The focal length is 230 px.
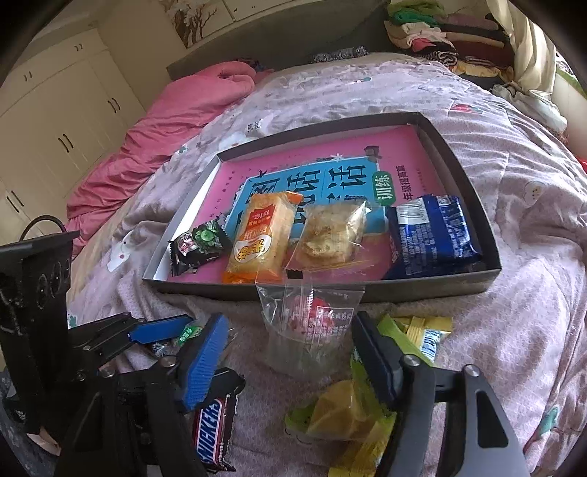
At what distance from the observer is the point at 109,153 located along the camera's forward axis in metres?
1.702

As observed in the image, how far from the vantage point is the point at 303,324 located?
4.13 inches

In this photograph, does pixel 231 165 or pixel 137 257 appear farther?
pixel 231 165

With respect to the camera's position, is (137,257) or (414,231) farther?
(137,257)

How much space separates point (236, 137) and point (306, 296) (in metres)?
0.412

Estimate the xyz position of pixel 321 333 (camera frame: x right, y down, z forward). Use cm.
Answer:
(1.4, 4.7, 10.4)

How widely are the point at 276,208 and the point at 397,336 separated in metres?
0.135

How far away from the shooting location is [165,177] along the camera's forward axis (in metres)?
0.454

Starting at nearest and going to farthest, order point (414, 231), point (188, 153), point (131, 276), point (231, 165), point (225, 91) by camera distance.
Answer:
point (414, 231) < point (131, 276) < point (231, 165) < point (188, 153) < point (225, 91)

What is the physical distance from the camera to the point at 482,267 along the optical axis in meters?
0.096

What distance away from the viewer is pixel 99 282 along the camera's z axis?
28.3 cm

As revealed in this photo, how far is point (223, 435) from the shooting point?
10.0 cm

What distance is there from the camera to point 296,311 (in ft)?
0.355

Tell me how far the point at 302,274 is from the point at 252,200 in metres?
0.116

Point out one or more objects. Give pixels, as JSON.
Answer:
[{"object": "quilt", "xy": [513, 293]}, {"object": "clear packet", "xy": [311, 326]}]

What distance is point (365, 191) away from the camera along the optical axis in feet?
0.656

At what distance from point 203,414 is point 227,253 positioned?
145 mm

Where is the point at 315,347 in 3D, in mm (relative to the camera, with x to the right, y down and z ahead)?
(11, 55, 104)
